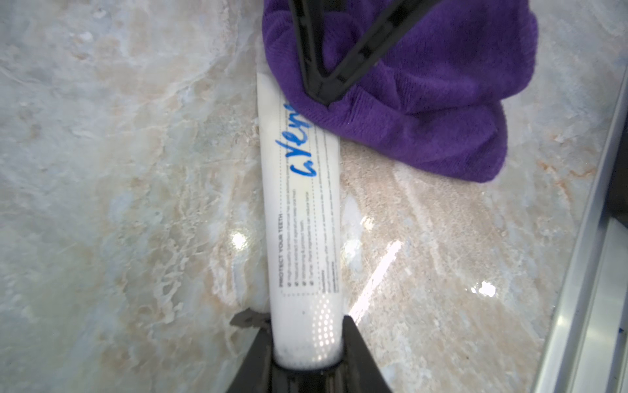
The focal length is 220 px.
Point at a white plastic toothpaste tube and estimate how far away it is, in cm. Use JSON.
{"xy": [299, 148], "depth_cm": 11.0}
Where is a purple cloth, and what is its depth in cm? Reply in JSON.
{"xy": [422, 109], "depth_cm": 12.2}
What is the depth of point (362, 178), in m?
0.125
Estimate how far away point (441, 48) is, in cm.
11.9
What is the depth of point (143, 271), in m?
0.096
